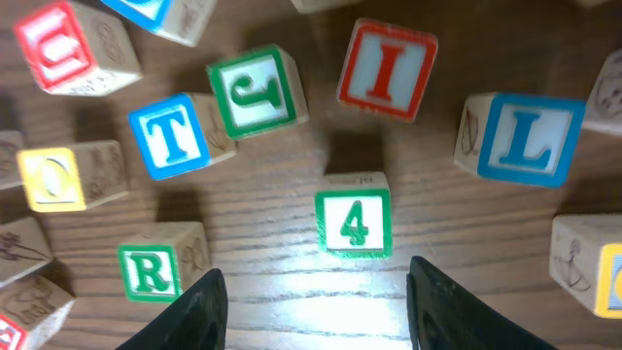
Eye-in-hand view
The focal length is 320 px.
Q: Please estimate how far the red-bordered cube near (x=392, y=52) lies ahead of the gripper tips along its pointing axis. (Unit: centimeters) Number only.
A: 4.8
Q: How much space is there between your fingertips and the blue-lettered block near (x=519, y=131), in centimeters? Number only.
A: 9.0
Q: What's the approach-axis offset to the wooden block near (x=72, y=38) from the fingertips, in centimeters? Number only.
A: 6.8
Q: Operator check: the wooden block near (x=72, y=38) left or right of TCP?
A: left
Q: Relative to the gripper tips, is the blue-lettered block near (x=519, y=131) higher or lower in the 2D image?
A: higher
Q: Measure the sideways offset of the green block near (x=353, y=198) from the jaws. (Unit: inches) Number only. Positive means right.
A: 0.7
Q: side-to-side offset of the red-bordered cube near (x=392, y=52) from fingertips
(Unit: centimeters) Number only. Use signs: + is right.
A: 3.0
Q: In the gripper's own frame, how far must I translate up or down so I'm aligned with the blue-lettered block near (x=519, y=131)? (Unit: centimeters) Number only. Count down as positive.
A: -3.9
